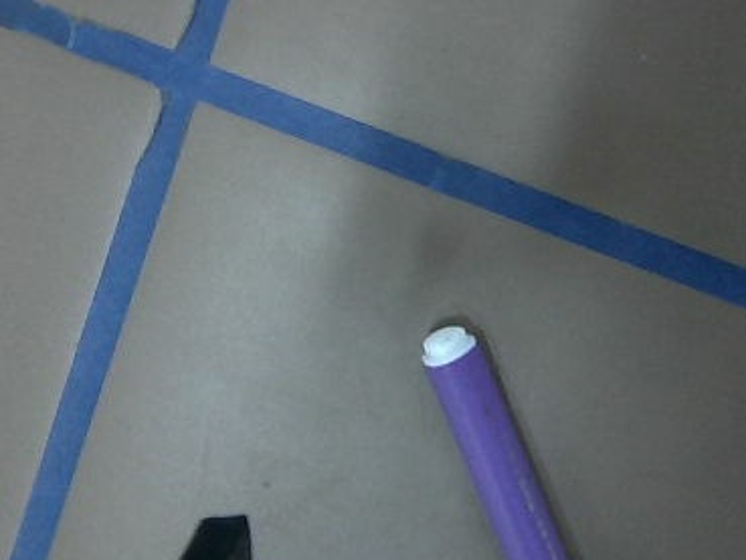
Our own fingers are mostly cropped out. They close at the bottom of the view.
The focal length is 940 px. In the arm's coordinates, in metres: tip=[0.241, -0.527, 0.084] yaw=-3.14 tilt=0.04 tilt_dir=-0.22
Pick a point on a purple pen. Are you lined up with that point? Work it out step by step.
Purple pen: at (459, 370)
Going straight down, the gripper lands at: (520, 375)
Error right in the picture ≈ -0.016 m
Error up in the picture ≈ 0.005 m
Picture right, in the arm's axes = (cos(yaw), sin(yaw)) = (cos(-3.14), sin(-3.14)) = (-1.000, -0.002)
Picture up, in the arm's axes = (-sin(yaw), cos(yaw)) = (0.002, -1.000)
Move = error right × picture right + error up × picture up = -0.016 × (-1.000, -0.002) + 0.005 × (0.002, -1.000) = (0.016, -0.005) m
Goal = tip + move = (0.241, -0.527) + (0.016, -0.005) = (0.257, -0.532) m
Distance to move = √(0.016² + (-0.005)²) = 0.017 m
Lined up (within 0.02 m)? 0.017 < 0.02, so yes
